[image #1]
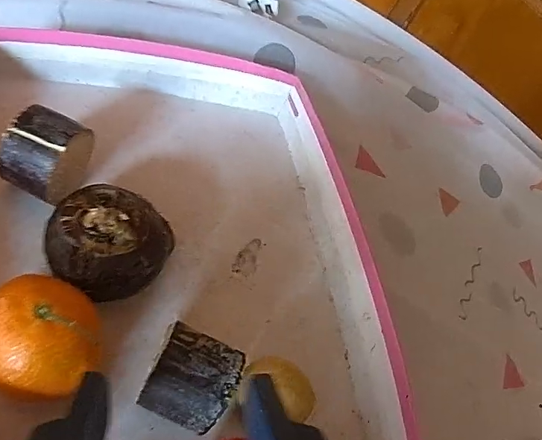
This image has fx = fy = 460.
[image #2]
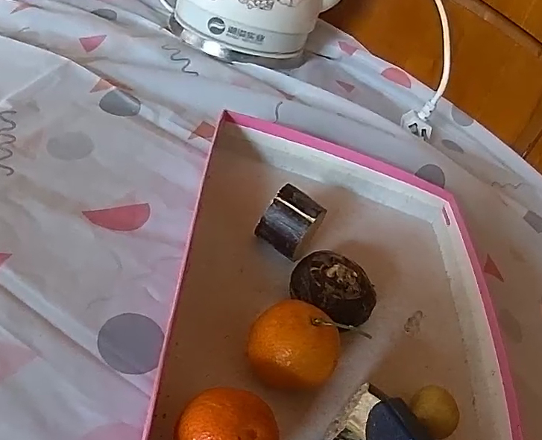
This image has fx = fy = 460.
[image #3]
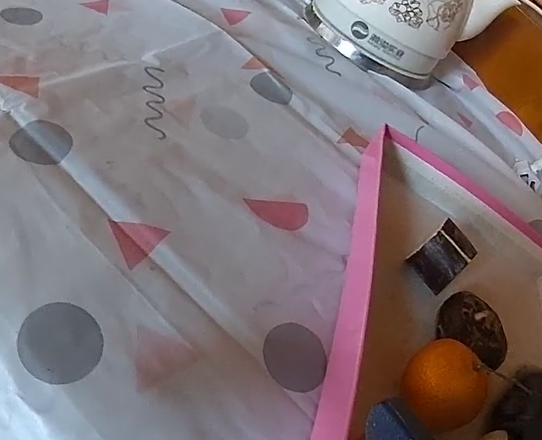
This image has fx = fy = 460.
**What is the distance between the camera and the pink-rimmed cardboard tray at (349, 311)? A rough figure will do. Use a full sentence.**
The pink-rimmed cardboard tray at (349, 311) sits 196 mm from the camera.

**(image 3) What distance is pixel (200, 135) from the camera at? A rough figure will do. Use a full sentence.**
From the lens, pixel (200, 135) is about 256 mm away.

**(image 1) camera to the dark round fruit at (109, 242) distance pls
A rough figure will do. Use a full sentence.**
The dark round fruit at (109, 242) lies at roughly 151 mm from the camera.

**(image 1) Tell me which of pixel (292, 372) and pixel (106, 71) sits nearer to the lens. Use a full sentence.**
Checking pixel (292, 372) against pixel (106, 71), the one with less depth is pixel (292, 372).

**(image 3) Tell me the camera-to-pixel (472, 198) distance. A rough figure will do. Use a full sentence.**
Along the camera's viewing axis, pixel (472, 198) is 315 mm out.

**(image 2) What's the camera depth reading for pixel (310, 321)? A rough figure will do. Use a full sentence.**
From where the picture was taken, pixel (310, 321) is about 193 mm away.

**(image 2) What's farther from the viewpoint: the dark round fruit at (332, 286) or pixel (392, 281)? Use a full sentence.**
Between pixel (392, 281) and the dark round fruit at (332, 286), the one that lies farther from the camera is pixel (392, 281).

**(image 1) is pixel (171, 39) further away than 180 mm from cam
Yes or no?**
Yes

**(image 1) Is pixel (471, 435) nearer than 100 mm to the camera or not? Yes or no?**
No

